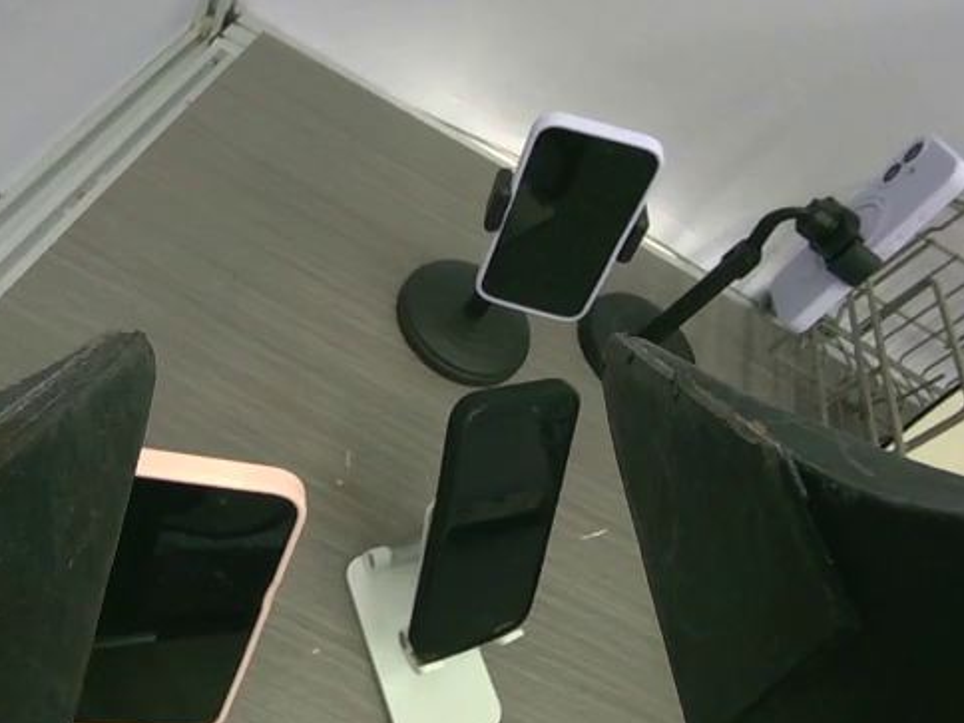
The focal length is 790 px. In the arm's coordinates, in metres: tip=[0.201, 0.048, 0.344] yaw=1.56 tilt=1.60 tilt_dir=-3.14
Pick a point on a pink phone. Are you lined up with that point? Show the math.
Pink phone: at (184, 592)
Spot straight below the gripper: (172, 649)
Gap right in the image ~ -0.003 m
Gap up in the image ~ 0.013 m
Image right, in the arm's axes = (cos(yaw), sin(yaw)) = (cos(1.56), sin(1.56)) = (0.011, 1.000)
Image up, in the arm's axes = (-sin(yaw), cos(yaw)) = (-1.000, 0.011)
Move = gap right * image right + gap up * image up = -0.003 * (0.011, 1.000) + 0.013 * (-1.000, 0.011) = (-0.013, -0.003) m
Target = tip + move = (0.201, 0.048) + (-0.013, -0.003) = (0.188, 0.045) m
Length of the move = sqrt((-0.013)**2 + (-0.003)**2) = 0.013 m
Lined up (within 0.02 m)? 0.013 < 0.02, so yes
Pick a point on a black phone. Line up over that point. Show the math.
Black phone: at (496, 516)
Spot straight below the gripper: (172, 649)
Gap right in the image ~ 0.142 m
Gap up in the image ~ 0.073 m
Image right, in the arm's axes = (cos(yaw), sin(yaw)) = (cos(1.56), sin(1.56)) = (0.011, 1.000)
Image up, in the arm's axes = (-sin(yaw), cos(yaw)) = (-1.000, 0.011)
Move = gap right * image right + gap up * image up = 0.142 * (0.011, 1.000) + 0.073 * (-1.000, 0.011) = (-0.071, 0.143) m
Target = tip + move = (0.201, 0.048) + (-0.071, 0.143) = (0.130, 0.191) m
Length of the move = sqrt((-0.071)**2 + 0.143**2) = 0.160 m
Lined up to begin with (within 0.02 m)? 0.160 >= 0.02, so no
